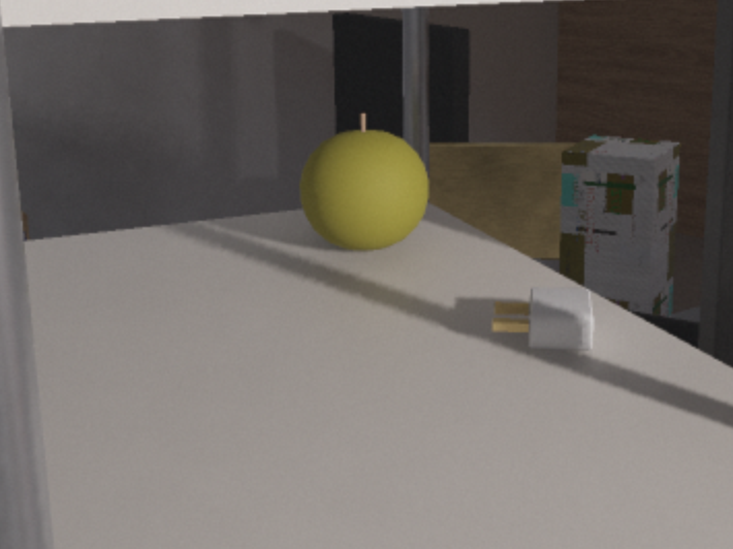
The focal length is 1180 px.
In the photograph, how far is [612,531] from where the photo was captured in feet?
1.205

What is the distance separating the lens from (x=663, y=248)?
34.87 inches

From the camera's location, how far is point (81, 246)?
0.683 meters

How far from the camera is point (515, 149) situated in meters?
2.314

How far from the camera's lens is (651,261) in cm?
85.9

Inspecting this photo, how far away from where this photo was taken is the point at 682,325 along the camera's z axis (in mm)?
740

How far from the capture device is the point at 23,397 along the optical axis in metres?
0.248

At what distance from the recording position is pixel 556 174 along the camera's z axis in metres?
2.322
